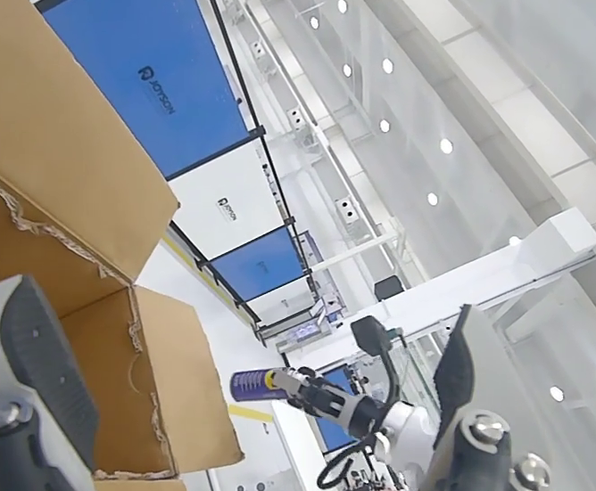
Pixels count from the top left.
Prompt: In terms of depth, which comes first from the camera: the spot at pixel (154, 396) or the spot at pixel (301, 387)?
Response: Closer: the spot at pixel (154, 396)

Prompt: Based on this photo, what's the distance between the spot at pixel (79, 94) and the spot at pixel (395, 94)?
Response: It's about 7.819 metres.

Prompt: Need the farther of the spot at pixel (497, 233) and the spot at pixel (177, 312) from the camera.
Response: The spot at pixel (497, 233), it's more distant.

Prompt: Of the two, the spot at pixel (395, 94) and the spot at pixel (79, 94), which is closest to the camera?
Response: I'd say the spot at pixel (79, 94).

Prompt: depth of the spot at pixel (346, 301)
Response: The depth is 7.400 metres.

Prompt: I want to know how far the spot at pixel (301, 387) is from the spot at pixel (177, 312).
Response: About 0.192 metres.

